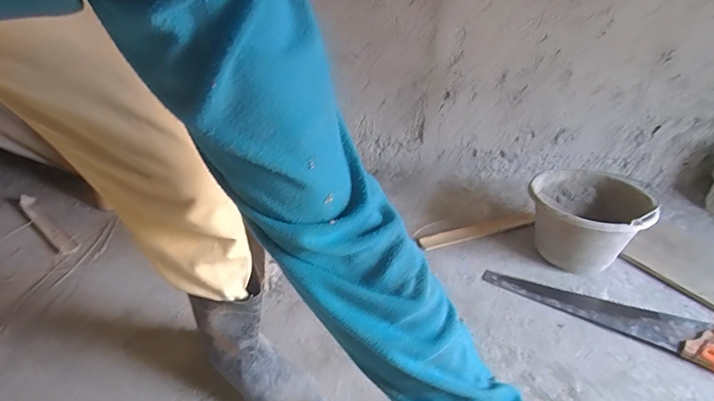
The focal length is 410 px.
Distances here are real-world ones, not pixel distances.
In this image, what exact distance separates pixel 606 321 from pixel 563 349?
122 mm

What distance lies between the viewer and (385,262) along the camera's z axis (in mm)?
269

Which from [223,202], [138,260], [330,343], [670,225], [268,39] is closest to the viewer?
[268,39]

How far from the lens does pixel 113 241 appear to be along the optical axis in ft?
3.14

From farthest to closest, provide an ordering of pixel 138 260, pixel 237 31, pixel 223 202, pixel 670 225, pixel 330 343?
pixel 670 225, pixel 138 260, pixel 330 343, pixel 223 202, pixel 237 31

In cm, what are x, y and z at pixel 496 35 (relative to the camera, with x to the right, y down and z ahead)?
(32.9, -39.0, 98.7)

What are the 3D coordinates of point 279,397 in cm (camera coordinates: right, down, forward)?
(-11.9, 30.0, 62.9)

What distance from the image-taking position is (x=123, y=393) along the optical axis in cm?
69.3

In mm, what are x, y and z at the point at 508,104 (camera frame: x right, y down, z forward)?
(389, -247, 1077)

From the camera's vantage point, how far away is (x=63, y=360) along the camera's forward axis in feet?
2.45

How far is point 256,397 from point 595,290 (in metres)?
0.71

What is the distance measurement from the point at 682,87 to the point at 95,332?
56.29 inches

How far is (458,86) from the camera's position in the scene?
41.85 inches

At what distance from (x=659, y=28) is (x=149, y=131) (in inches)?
43.16

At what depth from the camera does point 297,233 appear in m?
0.23

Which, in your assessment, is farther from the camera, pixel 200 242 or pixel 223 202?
pixel 200 242

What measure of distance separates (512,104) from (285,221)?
990 mm

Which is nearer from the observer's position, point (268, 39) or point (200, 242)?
point (268, 39)

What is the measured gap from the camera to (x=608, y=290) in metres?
0.88

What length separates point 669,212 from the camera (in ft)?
3.61

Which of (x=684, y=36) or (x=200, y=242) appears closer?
(x=200, y=242)

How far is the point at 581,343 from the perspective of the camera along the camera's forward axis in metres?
0.78

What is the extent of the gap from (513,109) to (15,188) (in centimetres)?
138.9
